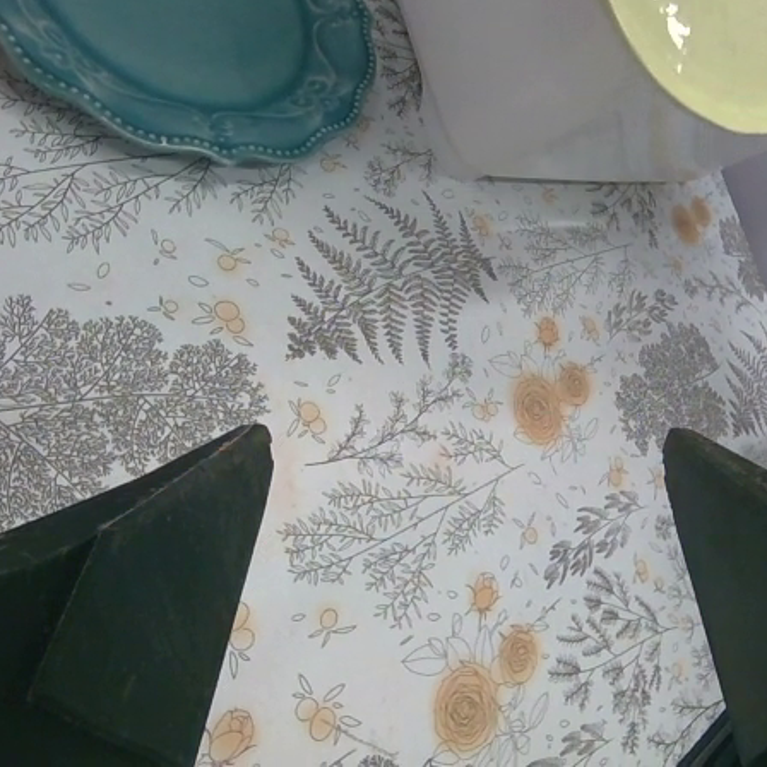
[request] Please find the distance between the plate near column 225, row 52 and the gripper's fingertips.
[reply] 280 mm
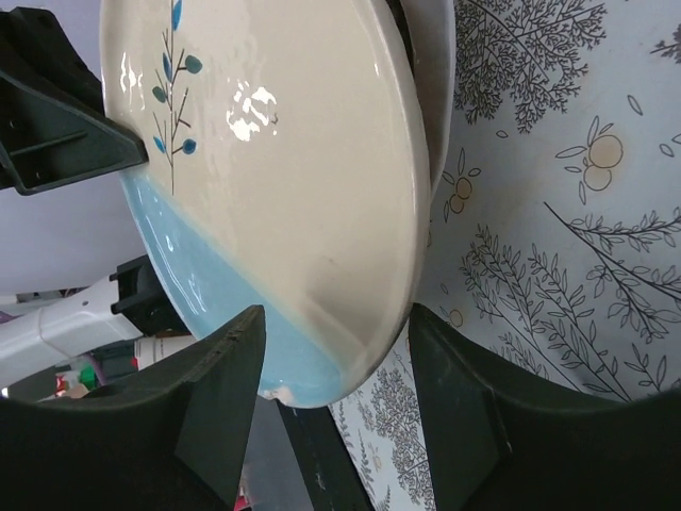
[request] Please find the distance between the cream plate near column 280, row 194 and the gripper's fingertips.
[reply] 52 mm
